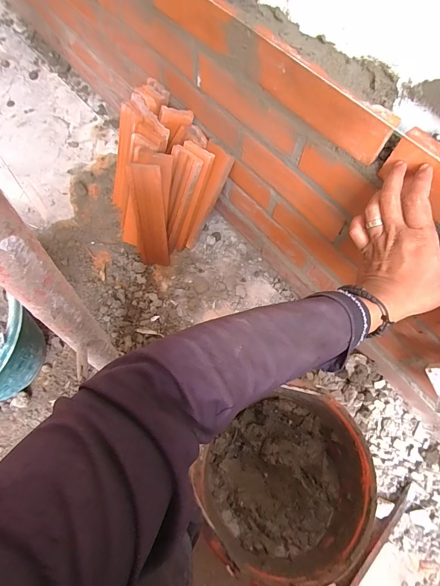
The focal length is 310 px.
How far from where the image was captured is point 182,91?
0.604 metres

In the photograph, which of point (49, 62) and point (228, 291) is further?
point (49, 62)

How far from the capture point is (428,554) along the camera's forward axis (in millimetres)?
508

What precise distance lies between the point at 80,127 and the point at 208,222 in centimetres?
50.2

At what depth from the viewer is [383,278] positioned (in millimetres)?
319

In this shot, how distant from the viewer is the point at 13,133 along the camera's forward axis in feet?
2.868

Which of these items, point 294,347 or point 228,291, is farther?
point 228,291

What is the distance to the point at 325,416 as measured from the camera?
471mm

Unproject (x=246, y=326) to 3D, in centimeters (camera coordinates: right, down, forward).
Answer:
(2.0, 2.7, 24.2)

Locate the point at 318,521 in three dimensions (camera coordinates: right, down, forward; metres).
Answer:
(0.139, 0.321, 0.436)

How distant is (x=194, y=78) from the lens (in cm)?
53.9

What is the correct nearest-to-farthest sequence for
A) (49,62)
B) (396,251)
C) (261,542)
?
(396,251) < (261,542) < (49,62)

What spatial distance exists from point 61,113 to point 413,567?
131.3 centimetres

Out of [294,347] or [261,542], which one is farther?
[261,542]

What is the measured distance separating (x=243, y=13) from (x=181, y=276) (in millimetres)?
462

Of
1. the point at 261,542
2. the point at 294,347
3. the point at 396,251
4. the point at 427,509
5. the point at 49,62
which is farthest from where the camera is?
the point at 49,62

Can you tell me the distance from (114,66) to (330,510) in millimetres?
1028

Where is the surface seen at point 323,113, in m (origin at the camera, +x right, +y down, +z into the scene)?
(0.128, -0.222, 0.384)

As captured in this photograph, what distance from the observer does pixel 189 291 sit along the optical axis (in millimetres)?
692

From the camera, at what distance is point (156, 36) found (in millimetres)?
560

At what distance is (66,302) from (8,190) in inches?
26.21

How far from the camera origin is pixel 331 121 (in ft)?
1.253

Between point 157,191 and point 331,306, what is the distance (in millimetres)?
421
